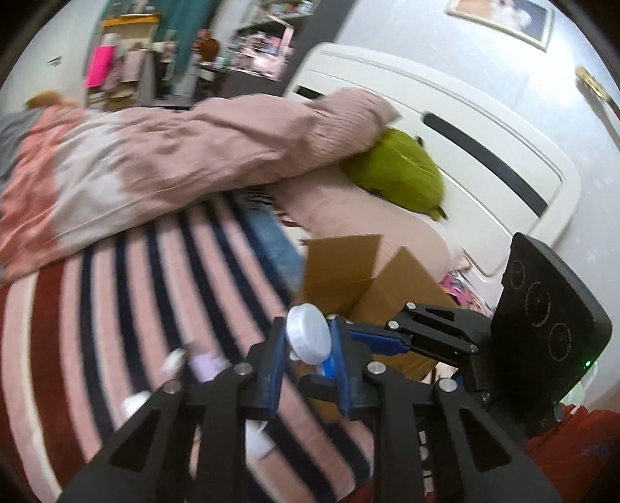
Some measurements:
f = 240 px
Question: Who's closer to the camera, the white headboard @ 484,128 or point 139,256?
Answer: point 139,256

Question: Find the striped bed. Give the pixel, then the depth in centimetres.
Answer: 136,294, 29.2 centimetres

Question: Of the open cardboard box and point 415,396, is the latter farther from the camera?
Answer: no

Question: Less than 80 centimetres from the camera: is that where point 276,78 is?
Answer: no

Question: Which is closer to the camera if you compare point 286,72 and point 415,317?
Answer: point 415,317

